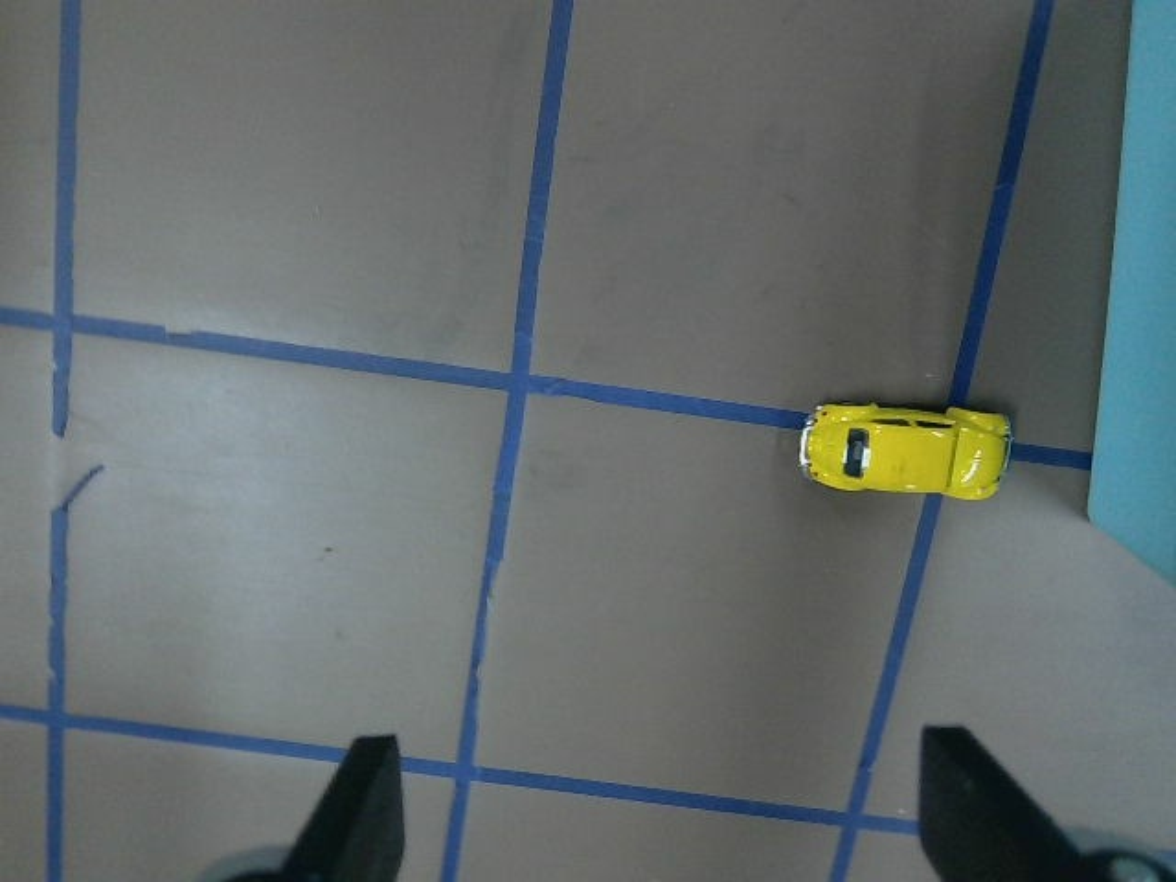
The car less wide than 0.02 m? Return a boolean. false
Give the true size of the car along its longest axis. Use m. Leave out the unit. 0.105
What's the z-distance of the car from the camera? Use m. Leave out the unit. 0.441
